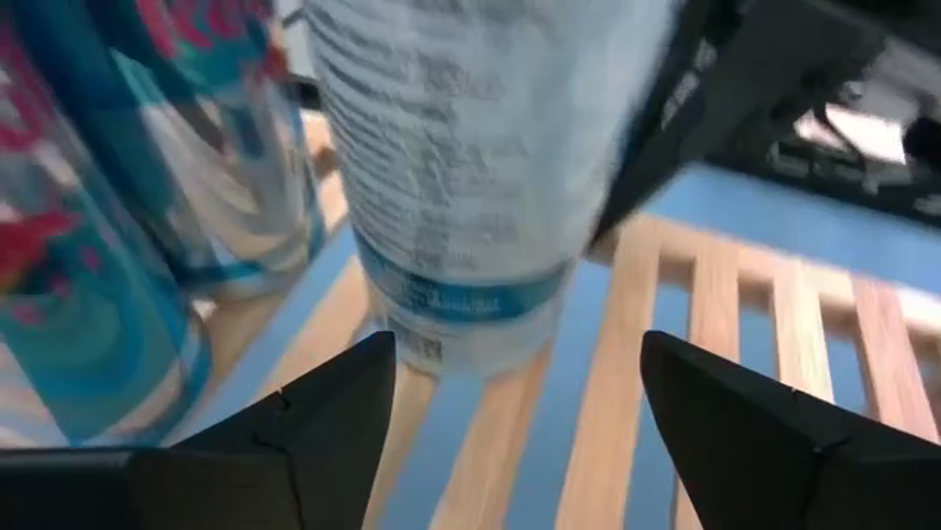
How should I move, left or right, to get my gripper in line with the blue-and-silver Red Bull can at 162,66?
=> Left.
